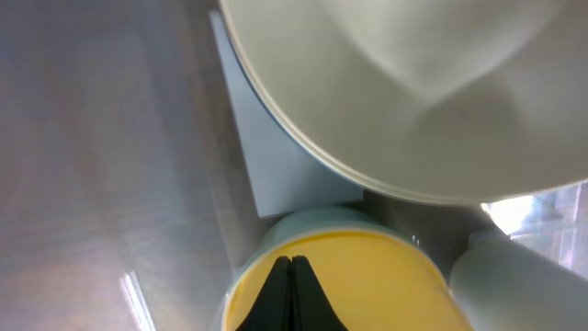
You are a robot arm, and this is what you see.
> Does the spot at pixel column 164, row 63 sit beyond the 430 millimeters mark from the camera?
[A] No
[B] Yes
[A]
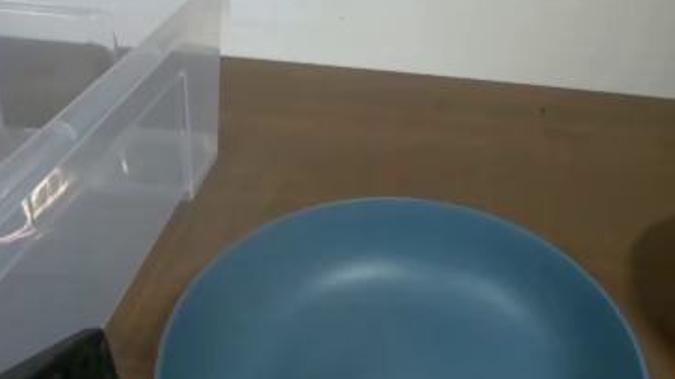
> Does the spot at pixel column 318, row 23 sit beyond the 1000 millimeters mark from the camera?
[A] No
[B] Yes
[A]
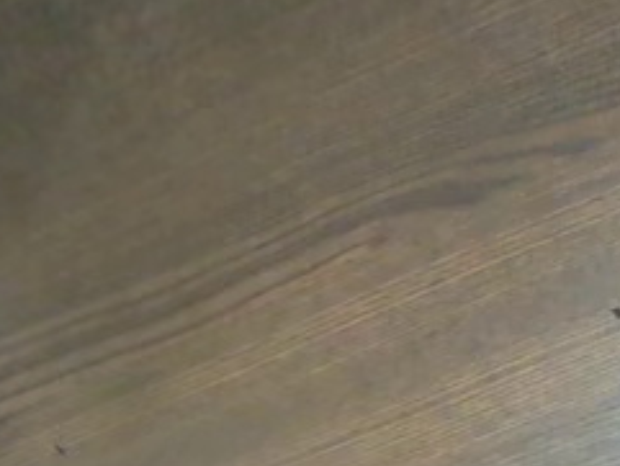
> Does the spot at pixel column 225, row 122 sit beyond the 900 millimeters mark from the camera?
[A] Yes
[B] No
[B]
